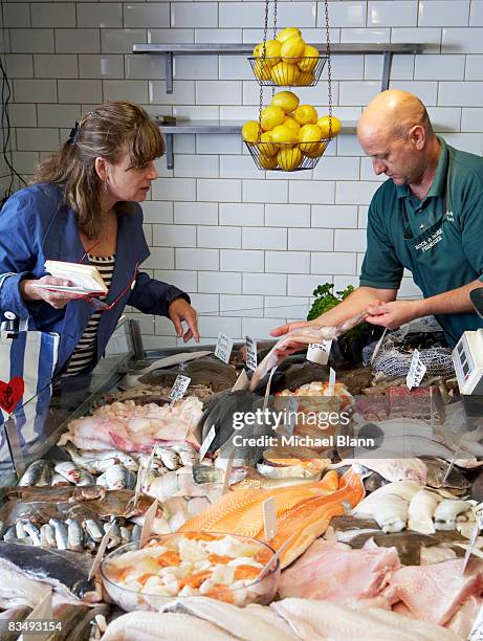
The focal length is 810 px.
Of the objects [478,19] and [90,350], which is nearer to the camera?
[90,350]

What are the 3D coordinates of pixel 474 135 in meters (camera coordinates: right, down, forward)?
(1.35, -1.08, 4.73)

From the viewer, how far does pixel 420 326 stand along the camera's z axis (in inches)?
117

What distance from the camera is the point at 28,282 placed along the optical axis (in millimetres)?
2518

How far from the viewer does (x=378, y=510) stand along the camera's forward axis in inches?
68.9

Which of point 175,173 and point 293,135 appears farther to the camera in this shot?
point 175,173

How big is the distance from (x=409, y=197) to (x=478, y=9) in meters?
2.13

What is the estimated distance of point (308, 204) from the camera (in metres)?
4.89

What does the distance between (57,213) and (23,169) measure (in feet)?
8.40

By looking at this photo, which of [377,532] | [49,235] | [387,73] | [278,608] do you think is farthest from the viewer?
[387,73]

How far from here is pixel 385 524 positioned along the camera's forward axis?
5.58 ft

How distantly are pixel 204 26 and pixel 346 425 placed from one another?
133 inches

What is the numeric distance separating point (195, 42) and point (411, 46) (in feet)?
4.14

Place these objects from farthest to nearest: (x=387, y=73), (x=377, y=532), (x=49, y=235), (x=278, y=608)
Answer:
1. (x=387, y=73)
2. (x=49, y=235)
3. (x=377, y=532)
4. (x=278, y=608)

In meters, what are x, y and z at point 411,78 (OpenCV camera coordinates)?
(0.98, -1.40, 4.69)

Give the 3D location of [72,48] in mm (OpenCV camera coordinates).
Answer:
(-1013, -1633, 4875)

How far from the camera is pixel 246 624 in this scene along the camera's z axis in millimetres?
1318

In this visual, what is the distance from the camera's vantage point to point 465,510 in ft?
5.78

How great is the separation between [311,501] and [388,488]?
18 cm

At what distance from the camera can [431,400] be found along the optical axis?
7.22 ft

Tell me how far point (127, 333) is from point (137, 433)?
2.20 feet

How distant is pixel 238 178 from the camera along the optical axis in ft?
16.1

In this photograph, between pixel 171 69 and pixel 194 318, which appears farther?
pixel 171 69
